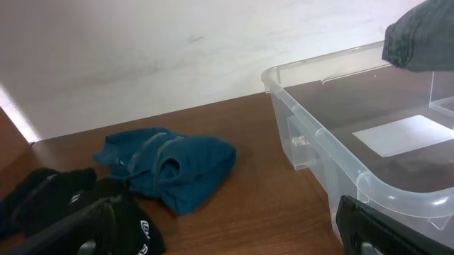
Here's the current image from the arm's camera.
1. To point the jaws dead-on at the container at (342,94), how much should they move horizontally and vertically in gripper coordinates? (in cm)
18.9 to the right, then 4.4 down
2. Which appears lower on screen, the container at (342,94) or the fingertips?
the fingertips
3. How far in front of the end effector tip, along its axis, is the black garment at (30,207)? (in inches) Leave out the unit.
7.4
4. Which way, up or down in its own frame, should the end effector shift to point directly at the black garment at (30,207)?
down
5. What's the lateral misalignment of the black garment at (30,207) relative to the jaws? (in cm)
30.1 to the left
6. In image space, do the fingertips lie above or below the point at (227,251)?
above
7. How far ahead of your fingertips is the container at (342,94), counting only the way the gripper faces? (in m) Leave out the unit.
0.292
